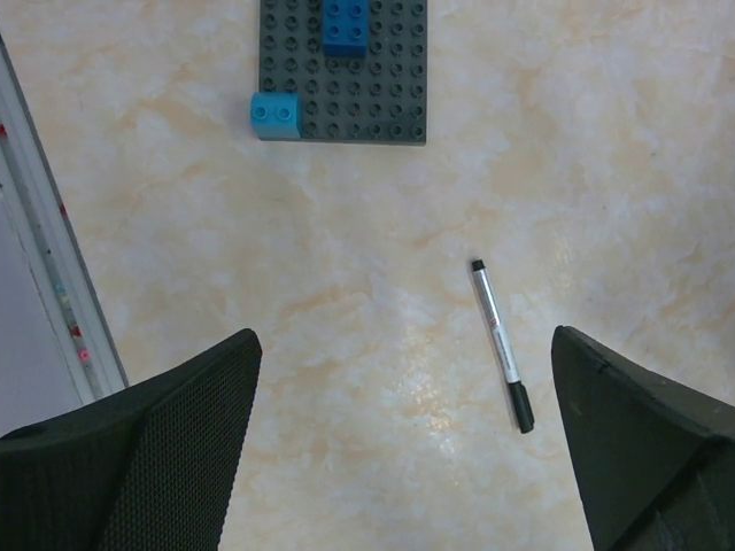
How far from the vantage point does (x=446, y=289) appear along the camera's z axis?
391 millimetres

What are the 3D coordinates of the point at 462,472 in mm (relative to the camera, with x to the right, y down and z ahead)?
(76, 157, 390)

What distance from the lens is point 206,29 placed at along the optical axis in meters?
0.39

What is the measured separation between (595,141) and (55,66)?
1.389ft

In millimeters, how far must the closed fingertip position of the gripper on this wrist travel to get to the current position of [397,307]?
242

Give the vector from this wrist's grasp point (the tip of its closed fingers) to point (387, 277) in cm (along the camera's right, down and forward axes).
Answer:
(0.4, -1.8, 24.1)

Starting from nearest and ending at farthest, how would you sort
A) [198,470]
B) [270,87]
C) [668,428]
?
[668,428]
[198,470]
[270,87]

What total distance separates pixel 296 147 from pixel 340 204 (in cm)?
5.6

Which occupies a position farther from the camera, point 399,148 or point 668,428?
point 399,148

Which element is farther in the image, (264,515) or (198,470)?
(264,515)

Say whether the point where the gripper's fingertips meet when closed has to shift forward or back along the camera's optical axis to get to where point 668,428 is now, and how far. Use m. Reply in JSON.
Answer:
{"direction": "back", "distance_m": 0.071}

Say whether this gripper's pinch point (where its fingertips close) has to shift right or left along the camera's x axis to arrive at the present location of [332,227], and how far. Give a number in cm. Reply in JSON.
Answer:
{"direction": "left", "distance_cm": 3.8}

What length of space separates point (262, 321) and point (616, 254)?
0.955ft

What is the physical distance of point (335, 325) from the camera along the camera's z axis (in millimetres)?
388

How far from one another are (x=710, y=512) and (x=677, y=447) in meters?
0.01

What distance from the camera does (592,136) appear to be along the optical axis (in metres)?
0.40

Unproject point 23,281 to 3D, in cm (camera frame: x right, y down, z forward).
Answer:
(-25.4, 0.5, 38.5)

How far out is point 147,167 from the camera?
38.6cm

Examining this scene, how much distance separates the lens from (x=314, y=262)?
38.9 cm

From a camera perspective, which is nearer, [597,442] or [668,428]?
[668,428]

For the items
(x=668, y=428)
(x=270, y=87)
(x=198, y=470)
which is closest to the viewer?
(x=668, y=428)

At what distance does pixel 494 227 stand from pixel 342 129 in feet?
0.47

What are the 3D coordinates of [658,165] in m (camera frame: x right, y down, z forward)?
(0.246, -0.093, 0.399)

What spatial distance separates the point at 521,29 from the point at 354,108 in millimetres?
156

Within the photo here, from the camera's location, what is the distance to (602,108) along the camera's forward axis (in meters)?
0.40

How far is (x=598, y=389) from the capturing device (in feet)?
0.36

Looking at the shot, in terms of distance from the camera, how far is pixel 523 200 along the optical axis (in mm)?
394
